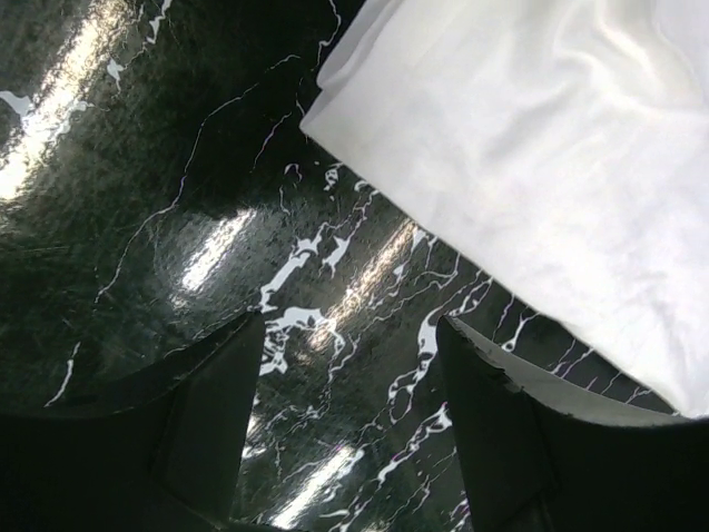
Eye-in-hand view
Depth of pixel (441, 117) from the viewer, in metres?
It's about 0.183 metres away.
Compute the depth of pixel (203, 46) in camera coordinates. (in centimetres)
I'd say 15.2 centimetres.
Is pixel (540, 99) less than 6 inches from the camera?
No.
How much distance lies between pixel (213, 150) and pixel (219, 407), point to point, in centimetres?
I get 10.6 centimetres.
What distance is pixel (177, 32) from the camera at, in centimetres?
It's about 14.8 centimetres away.
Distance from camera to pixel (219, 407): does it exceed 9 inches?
No.
